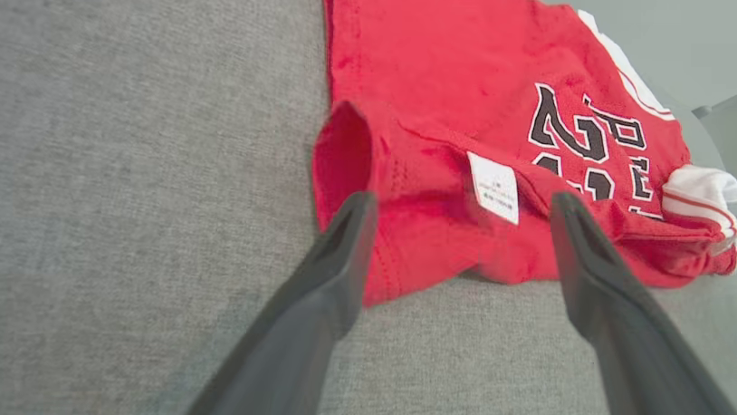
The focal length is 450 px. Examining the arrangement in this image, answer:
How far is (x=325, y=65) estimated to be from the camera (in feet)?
0.691

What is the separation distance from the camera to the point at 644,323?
0.212 feet

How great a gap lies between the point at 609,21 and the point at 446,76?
73.1 centimetres

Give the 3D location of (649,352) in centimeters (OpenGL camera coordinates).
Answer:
(4.2, -2.2, -6.1)

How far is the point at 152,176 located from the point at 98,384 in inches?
2.54

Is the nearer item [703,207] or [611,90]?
[703,207]

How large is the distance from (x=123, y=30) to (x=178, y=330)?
108 millimetres

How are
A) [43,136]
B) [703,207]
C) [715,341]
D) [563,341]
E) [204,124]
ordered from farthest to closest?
[715,341] > [703,207] > [563,341] > [204,124] > [43,136]

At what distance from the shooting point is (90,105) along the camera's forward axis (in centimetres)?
15.8

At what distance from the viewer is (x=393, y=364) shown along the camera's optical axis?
183 mm

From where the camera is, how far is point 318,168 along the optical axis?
18.8 cm

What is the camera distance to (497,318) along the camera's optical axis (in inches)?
8.45

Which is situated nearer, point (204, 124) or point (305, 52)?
point (204, 124)

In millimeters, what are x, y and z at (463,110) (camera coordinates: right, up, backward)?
(54, 55, -245)

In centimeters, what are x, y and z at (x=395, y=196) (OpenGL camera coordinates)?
(1.1, 0.5, -18.3)

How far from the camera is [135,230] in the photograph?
0.154m

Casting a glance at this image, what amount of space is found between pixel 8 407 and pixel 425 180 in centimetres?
14.6

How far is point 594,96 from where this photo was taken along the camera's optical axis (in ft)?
1.085

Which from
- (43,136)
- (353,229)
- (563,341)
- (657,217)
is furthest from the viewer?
(657,217)

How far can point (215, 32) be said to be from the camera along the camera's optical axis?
189 mm

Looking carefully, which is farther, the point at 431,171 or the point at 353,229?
the point at 431,171

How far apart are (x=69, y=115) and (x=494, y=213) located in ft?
0.510

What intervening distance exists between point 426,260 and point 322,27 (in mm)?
123
